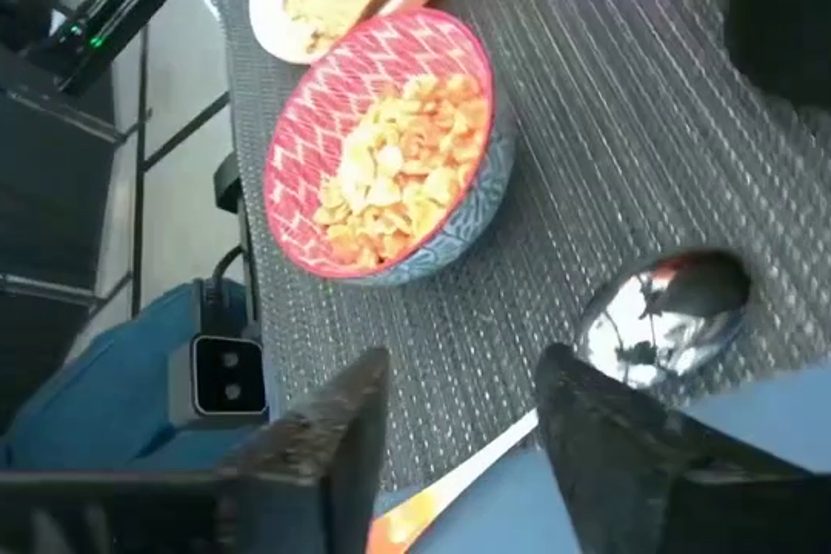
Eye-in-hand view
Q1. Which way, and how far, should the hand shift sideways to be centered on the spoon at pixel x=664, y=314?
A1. right by 7.6 cm

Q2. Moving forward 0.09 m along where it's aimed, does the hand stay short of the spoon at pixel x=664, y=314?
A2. no

